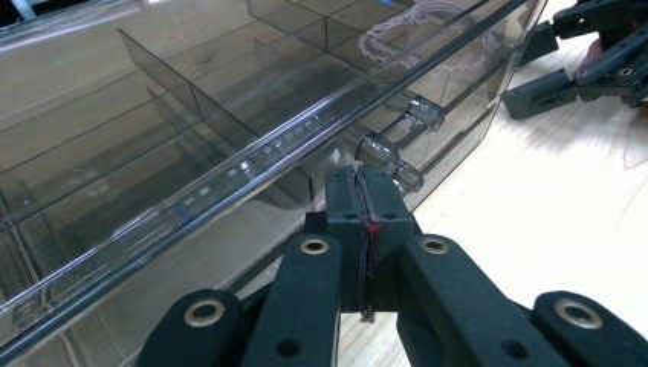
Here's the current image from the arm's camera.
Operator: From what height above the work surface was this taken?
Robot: ~16.2 cm.
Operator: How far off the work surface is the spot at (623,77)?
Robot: ~5.6 cm.
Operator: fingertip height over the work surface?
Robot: ~6.9 cm.
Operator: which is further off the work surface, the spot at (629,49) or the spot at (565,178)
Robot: The spot at (629,49).
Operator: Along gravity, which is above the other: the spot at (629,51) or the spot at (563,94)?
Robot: The spot at (629,51).
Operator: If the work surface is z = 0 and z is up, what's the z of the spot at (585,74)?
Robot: ~4.7 cm.
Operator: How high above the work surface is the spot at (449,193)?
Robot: ~0.0 cm.
